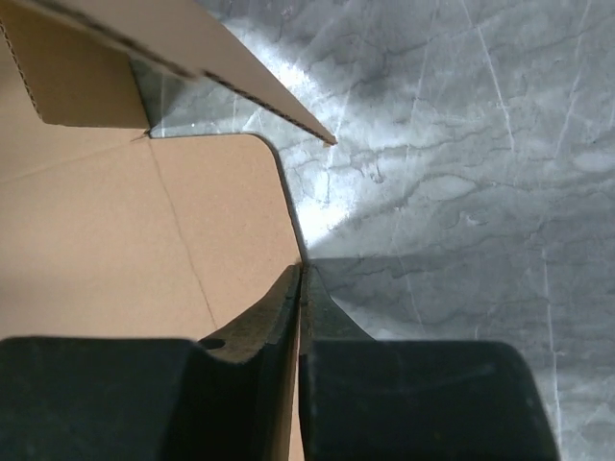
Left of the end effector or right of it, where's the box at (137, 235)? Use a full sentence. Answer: Aligning the TCP with the box at (137, 235) requires a shift to the left.
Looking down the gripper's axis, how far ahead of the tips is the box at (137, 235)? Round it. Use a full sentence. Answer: Measured along the approach axis, the fingertips are short of the box at (137, 235) by 3 centimetres.
